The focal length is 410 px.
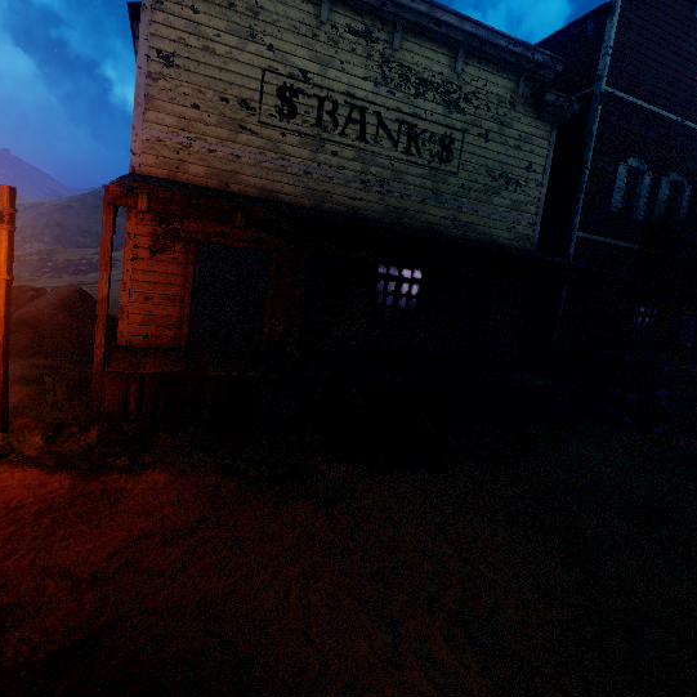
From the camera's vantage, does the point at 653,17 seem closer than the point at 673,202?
Yes

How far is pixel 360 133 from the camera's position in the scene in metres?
8.89

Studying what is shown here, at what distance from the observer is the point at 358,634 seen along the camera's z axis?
11.1 ft

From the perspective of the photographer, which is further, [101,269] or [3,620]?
[101,269]

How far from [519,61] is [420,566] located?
11291 millimetres

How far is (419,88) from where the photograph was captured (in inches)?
364

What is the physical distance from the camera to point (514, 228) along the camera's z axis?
11.1 m

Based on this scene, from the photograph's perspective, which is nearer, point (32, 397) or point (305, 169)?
point (32, 397)

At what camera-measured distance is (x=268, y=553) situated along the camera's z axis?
412cm

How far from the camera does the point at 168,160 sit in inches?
294

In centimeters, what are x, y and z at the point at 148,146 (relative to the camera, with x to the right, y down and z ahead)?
(-372, -377, 728)

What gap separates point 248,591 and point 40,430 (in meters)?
4.24

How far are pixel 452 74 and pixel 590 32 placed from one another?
554cm

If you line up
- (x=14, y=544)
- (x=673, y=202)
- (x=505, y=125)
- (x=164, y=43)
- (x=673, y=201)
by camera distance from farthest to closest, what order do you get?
(x=673, y=201) > (x=673, y=202) > (x=505, y=125) > (x=164, y=43) > (x=14, y=544)

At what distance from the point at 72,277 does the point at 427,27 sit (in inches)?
1137

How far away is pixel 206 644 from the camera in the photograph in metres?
3.06

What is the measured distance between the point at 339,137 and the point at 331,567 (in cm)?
815

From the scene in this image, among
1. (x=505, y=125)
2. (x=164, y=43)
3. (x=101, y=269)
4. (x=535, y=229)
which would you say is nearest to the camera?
(x=101, y=269)

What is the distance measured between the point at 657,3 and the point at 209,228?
1425 cm

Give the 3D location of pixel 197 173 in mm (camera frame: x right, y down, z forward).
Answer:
(-2945, -3423, 7705)

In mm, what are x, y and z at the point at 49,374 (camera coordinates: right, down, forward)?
(-6482, 542, 8582)

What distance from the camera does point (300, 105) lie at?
27.1ft

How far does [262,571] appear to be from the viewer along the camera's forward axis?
3881mm
